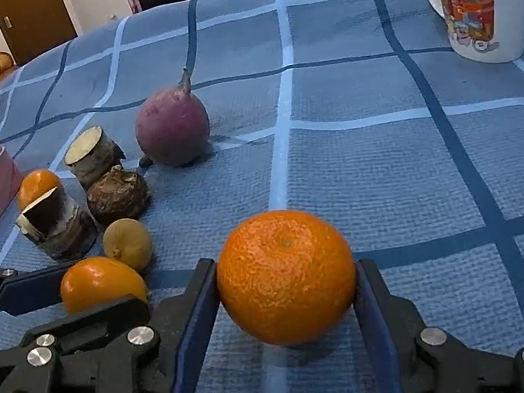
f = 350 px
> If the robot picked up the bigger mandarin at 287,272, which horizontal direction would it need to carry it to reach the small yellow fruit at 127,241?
left
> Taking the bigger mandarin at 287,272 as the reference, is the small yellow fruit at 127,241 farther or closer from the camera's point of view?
farther
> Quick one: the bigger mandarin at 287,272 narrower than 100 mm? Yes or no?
yes
